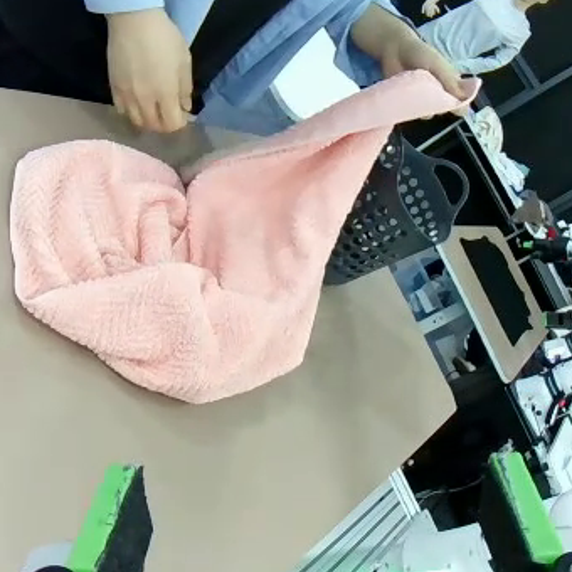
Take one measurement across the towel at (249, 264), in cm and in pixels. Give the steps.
Actual span ≈ 26.4 cm
Edges: (226, 152), (273, 380)
Apparent span = √((273 - 226)² + (380 - 152)²) = 233 px
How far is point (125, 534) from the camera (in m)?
0.12
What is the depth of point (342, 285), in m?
1.01
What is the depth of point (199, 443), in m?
0.59
